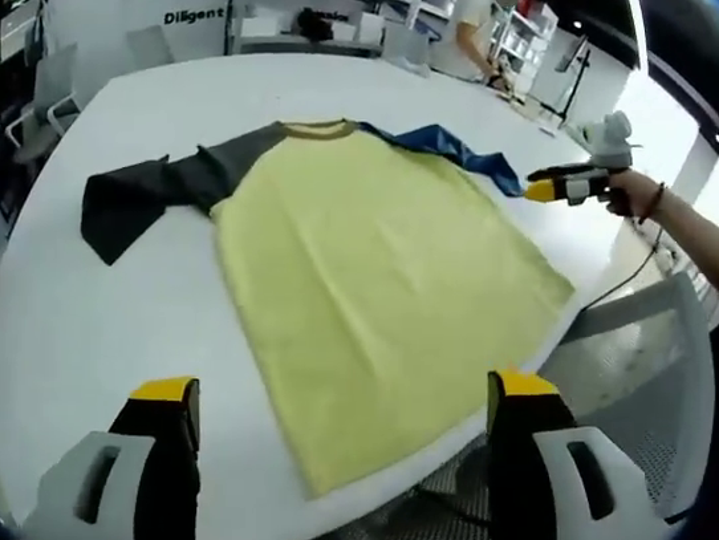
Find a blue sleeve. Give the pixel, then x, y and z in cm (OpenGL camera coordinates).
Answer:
(457, 149), at (17.2, 20.6, -43.6)

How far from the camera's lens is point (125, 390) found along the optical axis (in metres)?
0.133

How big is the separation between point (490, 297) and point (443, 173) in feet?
0.697

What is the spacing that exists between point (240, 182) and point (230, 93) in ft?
1.164

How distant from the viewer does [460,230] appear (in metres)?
0.321

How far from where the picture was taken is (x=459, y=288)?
262 mm

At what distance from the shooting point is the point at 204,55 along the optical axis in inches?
63.78

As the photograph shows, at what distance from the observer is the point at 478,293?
26.4cm

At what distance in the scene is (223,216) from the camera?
0.804 ft

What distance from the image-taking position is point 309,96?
511mm

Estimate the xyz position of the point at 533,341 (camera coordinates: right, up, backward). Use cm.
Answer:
(17.9, -7.6, -24.3)

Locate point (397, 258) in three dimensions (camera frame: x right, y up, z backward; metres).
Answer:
(0.036, 0.011, -0.267)

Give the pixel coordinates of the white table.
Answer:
[85, 319]

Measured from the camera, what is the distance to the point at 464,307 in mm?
250

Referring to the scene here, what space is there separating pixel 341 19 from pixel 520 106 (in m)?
2.080

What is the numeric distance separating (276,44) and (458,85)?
5.694 ft

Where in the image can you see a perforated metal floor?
(634,372)

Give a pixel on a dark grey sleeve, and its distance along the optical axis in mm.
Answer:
(138,194), 222 mm

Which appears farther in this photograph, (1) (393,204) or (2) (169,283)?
(1) (393,204)

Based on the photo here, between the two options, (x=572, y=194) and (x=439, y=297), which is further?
(x=572, y=194)

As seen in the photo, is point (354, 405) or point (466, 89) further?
point (466, 89)
